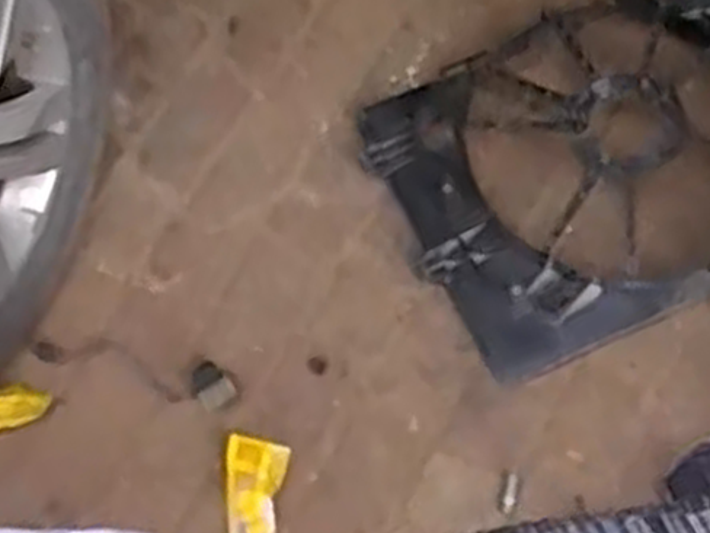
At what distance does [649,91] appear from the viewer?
5.269 feet

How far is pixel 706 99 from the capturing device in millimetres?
1701

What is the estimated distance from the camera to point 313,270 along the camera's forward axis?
1690 mm

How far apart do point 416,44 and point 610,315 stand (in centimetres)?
52.6

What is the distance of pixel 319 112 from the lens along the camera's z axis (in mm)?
1789

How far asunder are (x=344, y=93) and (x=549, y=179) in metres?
0.36

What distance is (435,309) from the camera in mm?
1599

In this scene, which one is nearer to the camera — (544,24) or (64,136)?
(64,136)

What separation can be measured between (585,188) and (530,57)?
0.31 m

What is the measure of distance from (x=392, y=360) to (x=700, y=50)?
63.9 cm

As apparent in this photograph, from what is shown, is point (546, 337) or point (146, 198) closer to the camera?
point (546, 337)

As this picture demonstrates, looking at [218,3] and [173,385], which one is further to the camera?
[218,3]

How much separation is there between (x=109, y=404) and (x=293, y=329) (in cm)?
26.9

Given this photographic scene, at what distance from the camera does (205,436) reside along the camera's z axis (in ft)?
5.15

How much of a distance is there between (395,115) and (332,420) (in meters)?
0.46

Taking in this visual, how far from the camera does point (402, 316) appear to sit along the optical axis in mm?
1605

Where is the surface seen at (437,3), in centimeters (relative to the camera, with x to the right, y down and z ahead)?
(13.5, -42.6, 189.4)

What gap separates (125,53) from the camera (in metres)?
1.85

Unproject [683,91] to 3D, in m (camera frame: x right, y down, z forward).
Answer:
(0.486, -0.260, 1.699)

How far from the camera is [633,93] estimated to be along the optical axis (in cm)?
162.1

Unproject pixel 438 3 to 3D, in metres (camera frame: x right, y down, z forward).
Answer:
(0.137, -0.426, 1.893)
